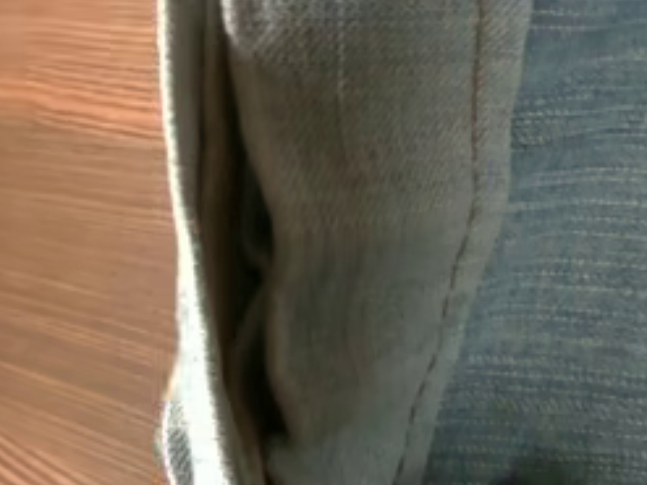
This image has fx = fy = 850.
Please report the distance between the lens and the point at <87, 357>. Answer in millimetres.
291
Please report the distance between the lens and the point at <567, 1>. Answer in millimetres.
212
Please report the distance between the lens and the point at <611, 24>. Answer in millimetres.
211
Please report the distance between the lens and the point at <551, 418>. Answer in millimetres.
212
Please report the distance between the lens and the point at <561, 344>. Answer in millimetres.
213
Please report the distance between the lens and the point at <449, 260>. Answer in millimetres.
207
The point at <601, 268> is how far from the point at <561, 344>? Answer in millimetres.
21
